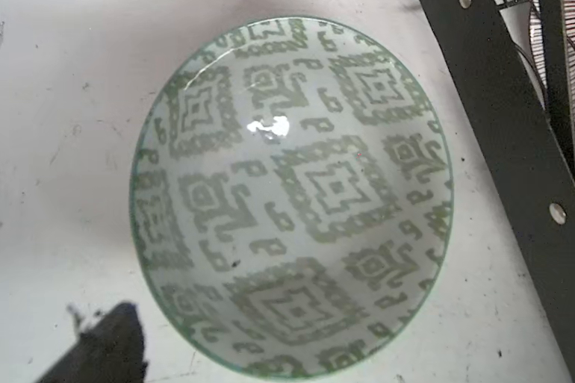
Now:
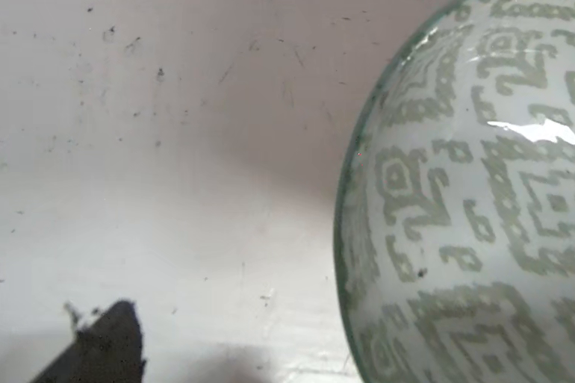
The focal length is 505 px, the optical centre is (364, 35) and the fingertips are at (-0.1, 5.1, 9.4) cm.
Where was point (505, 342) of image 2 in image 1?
[307, 296]
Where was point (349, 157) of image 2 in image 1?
[135, 175]
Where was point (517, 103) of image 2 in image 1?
[291, 121]
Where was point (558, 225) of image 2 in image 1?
[340, 203]
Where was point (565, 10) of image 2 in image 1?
[289, 43]
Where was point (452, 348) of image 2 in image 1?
[263, 309]
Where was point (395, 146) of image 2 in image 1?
[197, 172]
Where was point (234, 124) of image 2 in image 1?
[67, 194]
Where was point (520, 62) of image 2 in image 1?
[283, 90]
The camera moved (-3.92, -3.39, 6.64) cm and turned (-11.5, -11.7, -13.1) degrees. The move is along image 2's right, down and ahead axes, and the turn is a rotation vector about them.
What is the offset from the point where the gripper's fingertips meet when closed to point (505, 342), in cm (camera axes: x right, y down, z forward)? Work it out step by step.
Match in image 1: (307, 296)
Lens distortion: small
With the camera's turn undone = (307, 296) rotated by (11.5, 11.7, 13.1) degrees = (368, 170)
Shift in y = 170 - 342 = -172 px
Pixels from centre = 170 - 35 = 135 px
Depth = (focal length × move down - pixels from centre × move ahead) / shift = (505 × (-3.39) - 135 × 6.64) / (-172) = (-1711.95 - 896.4) / (-172) = -2608.35 / (-172) = 15.2 cm
Right of the camera ≈ 4.2 cm
Down from the camera ≈ 8.7 cm
Offset = (right, down, depth) - fingertips = (4.2, 8.7, 15.2) - (-0.1, 5.1, 9.4) = (4.3, 3.6, 5.8) cm
Between the fingers? no
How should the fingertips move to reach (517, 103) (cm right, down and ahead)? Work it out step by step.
Match in image 1: (291, 121)
Lens distortion: small
With the camera's turn undone = (291, 121) rotated by (11.5, 11.7, 13.1) degrees = (389, 12)
Shift in x = 389 - 517 = -128 px
Pixels from centre = 389 - 364 = 25 px
Depth = (focal length × move right - pixels from centre × move ahead) / shift = (505 × (-3.92) - 25 × 6.64) / (-128) = (-1979.6 - 166) / (-128) = -2145.6 / (-128) = 16.8 cm
Right of the camera ≈ 5.1 cm
Down from the camera ≈ 2.1 cm
Offset = (right, down, depth) - fingertips = (5.1, 2.1, 16.8) - (-0.1, 5.1, 9.4) = (5.2, -3.0, 7.4) cm
Between the fingers? no
